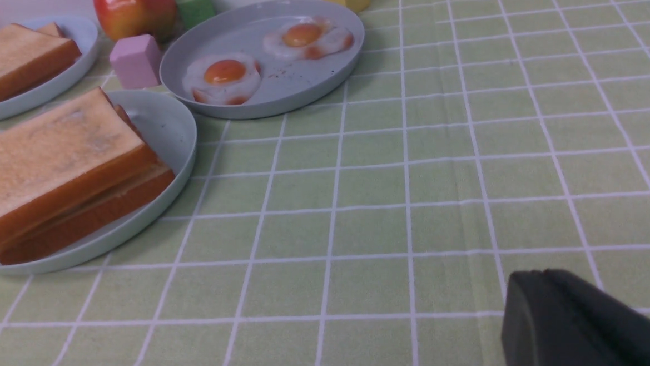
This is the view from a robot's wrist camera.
### Estimate depth: the top slice at <51, 156>. A rough figure will do. Reply in plain English.
The top slice at <51, 156> lies at roughly 34 centimeters from the camera.

### Estimate depth: the plate at <166, 124>. A rough figure will do. Reply in plain English.
The plate at <166, 124> lies at roughly 42 centimeters from the camera.

### Estimate depth: the point at <367, 172>. A rough figure will do. Reply in plain English.
The point at <367, 172> lies at roughly 34 centimeters from the camera.

### Estimate depth: the point at <243, 240>. A rough figure will do. Reply in plain English.
The point at <243, 240> lies at roughly 32 centimeters from the camera.

